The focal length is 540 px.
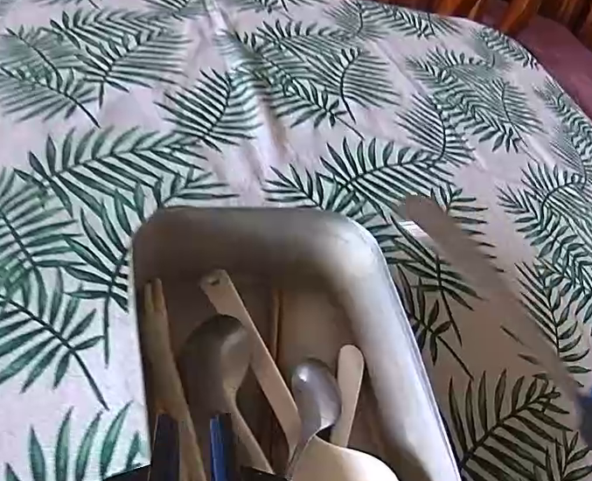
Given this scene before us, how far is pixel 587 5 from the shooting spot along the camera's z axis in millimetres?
1363

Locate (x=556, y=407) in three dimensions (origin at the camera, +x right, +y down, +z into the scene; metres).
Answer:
(0.171, 0.100, 0.305)

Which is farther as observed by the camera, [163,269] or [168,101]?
[168,101]

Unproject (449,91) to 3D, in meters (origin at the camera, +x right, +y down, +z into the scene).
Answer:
(0.168, -0.159, 0.546)

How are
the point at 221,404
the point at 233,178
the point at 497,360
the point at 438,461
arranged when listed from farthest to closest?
the point at 233,178 > the point at 497,360 > the point at 221,404 > the point at 438,461

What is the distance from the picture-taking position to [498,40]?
73.3 centimetres

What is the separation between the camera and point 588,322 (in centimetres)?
36.9

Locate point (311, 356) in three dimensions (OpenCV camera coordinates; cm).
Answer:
(0.9, 5.9, 27.4)

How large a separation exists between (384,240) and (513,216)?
0.470 ft

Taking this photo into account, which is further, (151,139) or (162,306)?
(151,139)

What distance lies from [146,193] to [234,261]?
3.20 inches

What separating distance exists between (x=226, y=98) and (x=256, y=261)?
18.5 cm

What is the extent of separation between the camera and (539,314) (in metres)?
0.356

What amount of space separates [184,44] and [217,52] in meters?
0.031

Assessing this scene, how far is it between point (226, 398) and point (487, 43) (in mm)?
665

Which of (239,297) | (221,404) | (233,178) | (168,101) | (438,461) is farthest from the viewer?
(168,101)

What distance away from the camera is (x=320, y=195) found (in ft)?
1.200

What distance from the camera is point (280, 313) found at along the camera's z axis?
0.287 meters

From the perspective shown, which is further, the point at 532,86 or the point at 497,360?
the point at 532,86

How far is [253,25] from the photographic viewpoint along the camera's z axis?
52.4 centimetres

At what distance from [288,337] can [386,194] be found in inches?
6.12

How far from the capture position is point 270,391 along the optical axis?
0.232 metres

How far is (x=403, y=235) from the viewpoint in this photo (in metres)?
0.365
